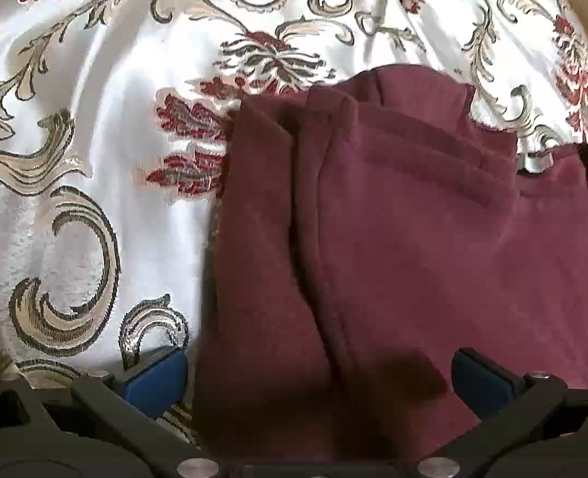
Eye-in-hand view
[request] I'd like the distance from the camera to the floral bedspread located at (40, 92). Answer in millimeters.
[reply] 171 mm
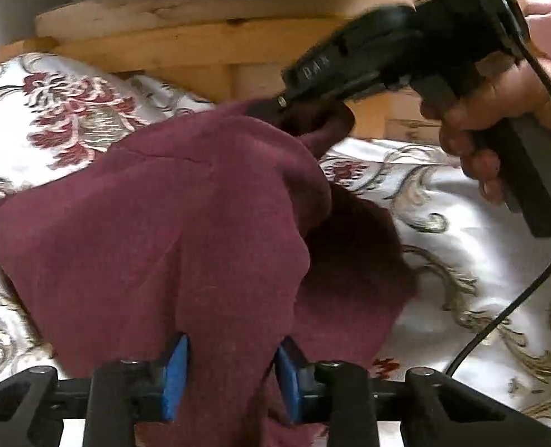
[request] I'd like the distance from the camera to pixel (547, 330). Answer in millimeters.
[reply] 219 mm
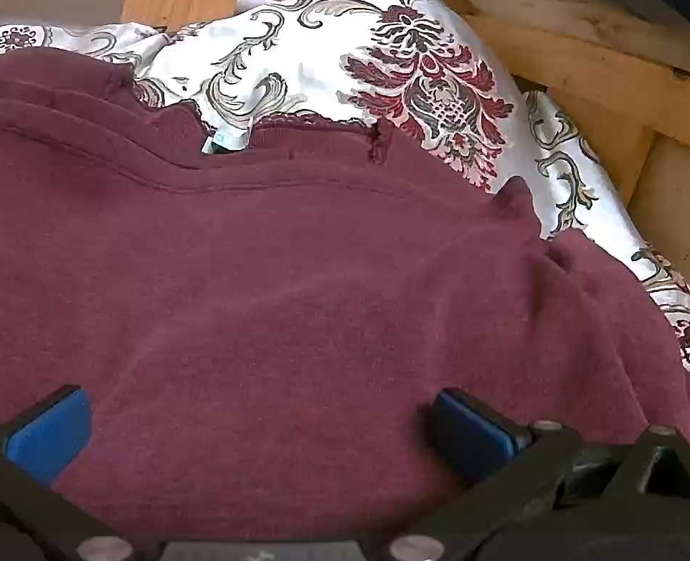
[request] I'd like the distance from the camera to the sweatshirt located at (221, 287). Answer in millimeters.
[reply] 173 mm
